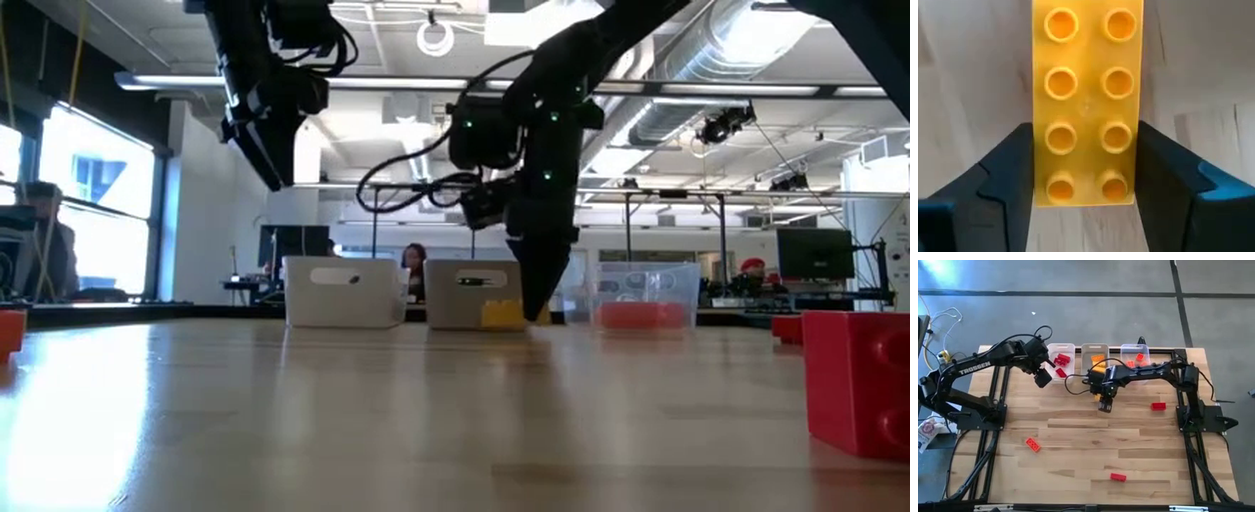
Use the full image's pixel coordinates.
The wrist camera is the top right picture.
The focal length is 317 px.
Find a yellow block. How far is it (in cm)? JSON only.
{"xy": [1085, 91], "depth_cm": 8.8}
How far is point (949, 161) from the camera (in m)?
0.133
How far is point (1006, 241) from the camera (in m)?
0.065
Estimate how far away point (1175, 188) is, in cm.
6.8
